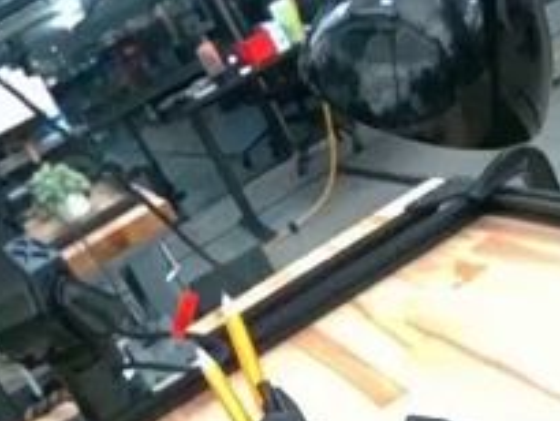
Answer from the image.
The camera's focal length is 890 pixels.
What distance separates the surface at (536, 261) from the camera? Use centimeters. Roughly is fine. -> 65cm.
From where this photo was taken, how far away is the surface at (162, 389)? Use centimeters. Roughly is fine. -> 73cm.
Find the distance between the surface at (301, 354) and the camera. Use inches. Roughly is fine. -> 28in.
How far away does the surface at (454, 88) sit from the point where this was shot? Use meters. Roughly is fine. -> 0.43m.
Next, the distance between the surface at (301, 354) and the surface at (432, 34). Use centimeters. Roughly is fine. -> 35cm.
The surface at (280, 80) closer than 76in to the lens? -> No.
